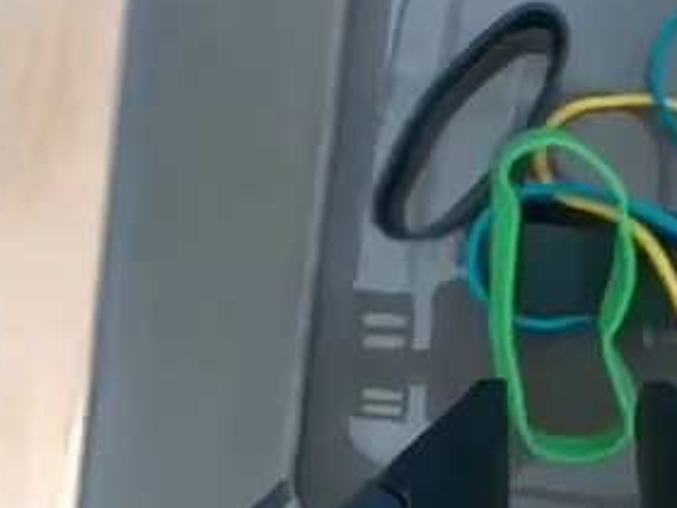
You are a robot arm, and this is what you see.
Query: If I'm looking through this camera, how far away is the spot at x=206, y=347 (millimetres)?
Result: 193 millimetres or so.
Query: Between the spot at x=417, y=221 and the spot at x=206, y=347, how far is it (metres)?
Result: Roughly 0.059 metres.
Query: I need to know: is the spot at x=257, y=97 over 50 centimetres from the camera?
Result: no
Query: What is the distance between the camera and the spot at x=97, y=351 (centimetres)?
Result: I'd estimate 19.9 centimetres.
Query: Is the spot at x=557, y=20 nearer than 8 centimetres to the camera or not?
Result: no
